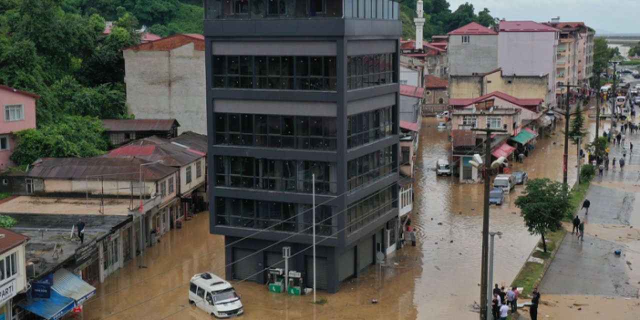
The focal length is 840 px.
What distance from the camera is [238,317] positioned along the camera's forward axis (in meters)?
31.9

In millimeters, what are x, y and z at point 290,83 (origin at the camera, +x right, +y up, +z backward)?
(-1195, 3135, -34281)

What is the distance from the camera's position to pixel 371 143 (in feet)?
120

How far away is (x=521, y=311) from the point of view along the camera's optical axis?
107 feet

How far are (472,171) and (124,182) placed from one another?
27.8 metres

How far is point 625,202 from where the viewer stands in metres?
54.7

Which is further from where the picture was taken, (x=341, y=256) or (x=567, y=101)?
(x=567, y=101)

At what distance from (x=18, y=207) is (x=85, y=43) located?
105 feet

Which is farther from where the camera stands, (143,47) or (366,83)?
(143,47)

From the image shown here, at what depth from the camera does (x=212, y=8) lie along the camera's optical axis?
3512 cm

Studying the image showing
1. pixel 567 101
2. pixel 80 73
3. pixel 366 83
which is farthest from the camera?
pixel 80 73

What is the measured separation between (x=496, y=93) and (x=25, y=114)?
4588 centimetres

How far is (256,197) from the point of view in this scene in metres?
34.9

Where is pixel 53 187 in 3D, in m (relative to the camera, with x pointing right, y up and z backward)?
(-13.63, -1.42, -42.88)

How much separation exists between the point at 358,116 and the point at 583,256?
14501mm

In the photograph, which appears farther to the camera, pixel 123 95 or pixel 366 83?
pixel 123 95

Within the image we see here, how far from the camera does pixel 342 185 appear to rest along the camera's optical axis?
33.9 metres

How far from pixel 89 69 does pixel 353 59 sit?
4220cm

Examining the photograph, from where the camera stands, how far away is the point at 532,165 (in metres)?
67.6

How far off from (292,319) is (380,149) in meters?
9.43

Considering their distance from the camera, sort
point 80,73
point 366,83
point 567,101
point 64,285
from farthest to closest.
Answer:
point 80,73 > point 567,101 > point 366,83 > point 64,285

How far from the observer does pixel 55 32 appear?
217 feet

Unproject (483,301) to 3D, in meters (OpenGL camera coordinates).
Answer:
(5.47, -4.73, -28.12)
